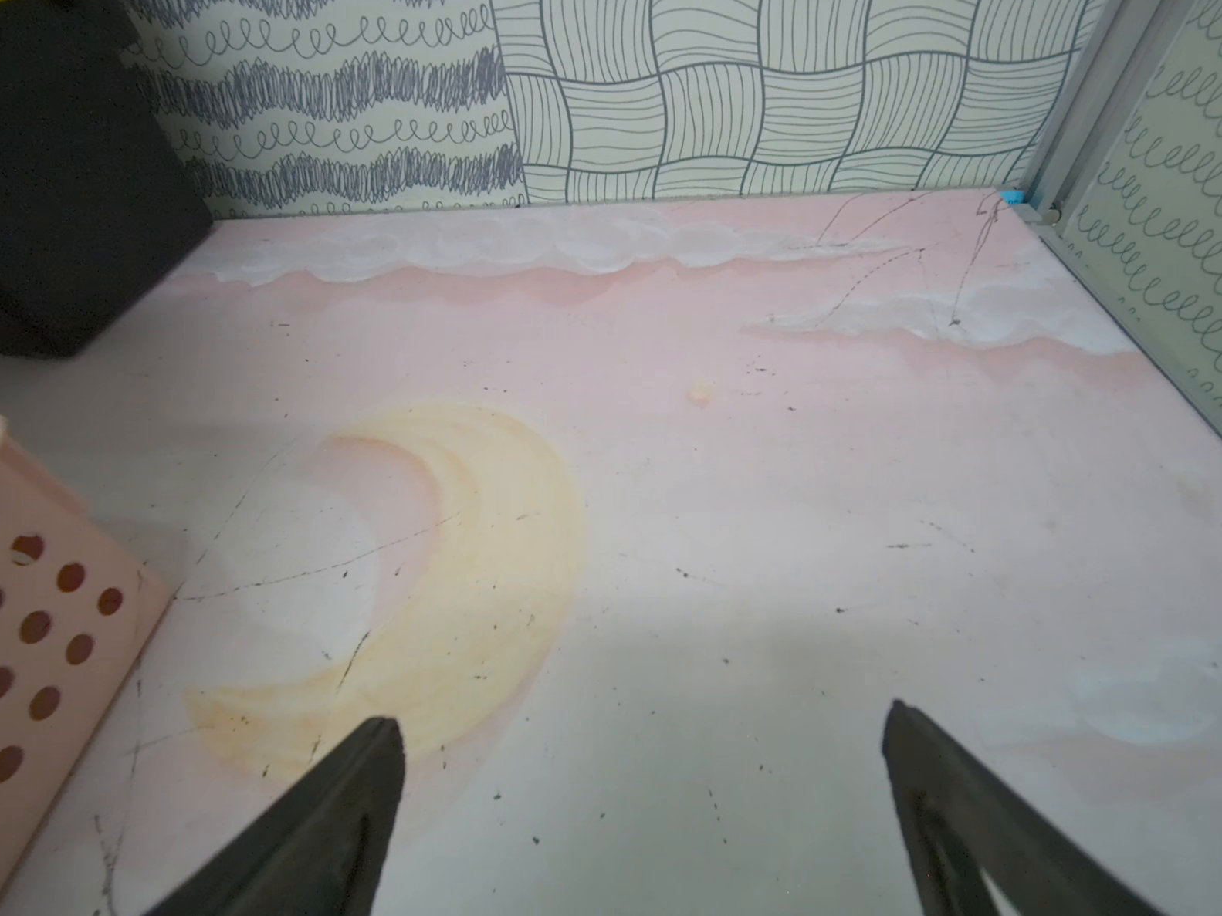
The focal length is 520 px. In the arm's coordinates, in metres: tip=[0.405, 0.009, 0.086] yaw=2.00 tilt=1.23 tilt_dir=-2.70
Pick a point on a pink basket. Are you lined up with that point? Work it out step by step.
Pink basket: pixel (32, 609)
Going straight down, the gripper lands at: (645, 821)
Error right in the image ≈ -0.175 m
Error up in the image ≈ 0.040 m
Image right, in the arm's axes = (cos(yaw), sin(yaw)) = (cos(2.00), sin(2.00)) = (-0.416, 0.909)
Image up, in the arm's axes = (-sin(yaw), cos(yaw)) = (-0.909, -0.416)
Move = error right · image right + error up · image up = -0.175 · (-0.416, 0.909) + 0.040 · (-0.909, -0.416) = (0.036, -0.176) m
New position = tip + move = (0.405, 0.009) + (0.036, -0.176) = (0.441, -0.167) m
Length of the move = √(0.036² + (-0.176)²) = 0.180 m
Lined up (within 0.02 m)? 0.180 ≥ 0.02, so no
